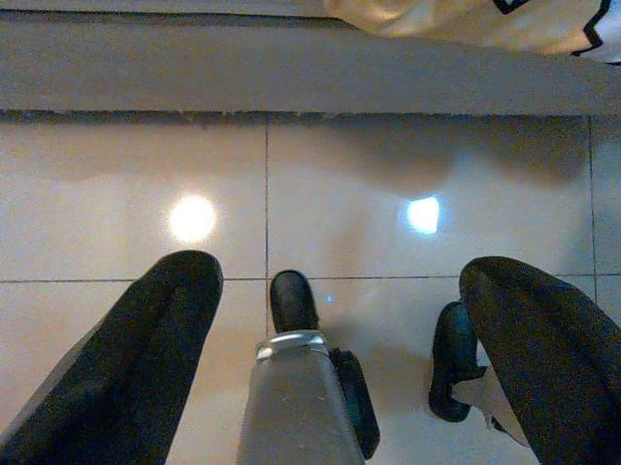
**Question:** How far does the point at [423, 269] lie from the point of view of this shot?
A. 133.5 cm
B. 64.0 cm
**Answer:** B.

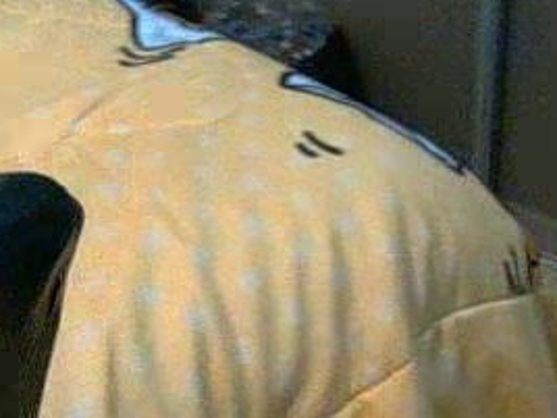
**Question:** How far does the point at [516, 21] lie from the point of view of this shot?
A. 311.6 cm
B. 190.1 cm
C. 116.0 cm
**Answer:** C.

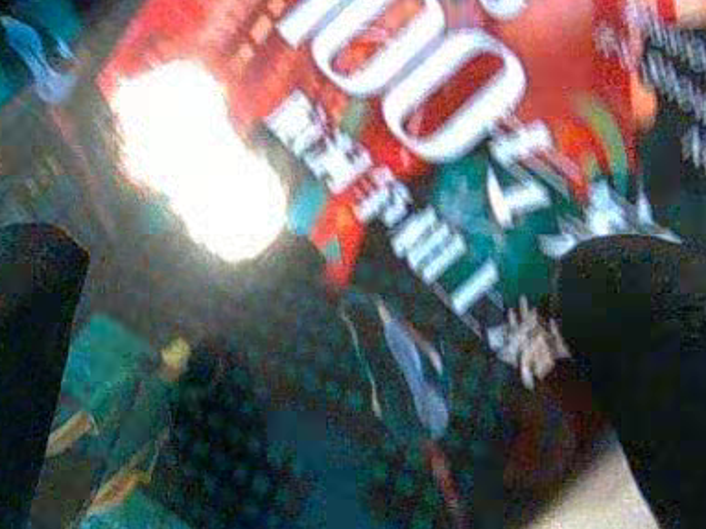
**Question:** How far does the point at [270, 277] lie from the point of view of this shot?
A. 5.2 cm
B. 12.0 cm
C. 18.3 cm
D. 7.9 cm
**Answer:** B.

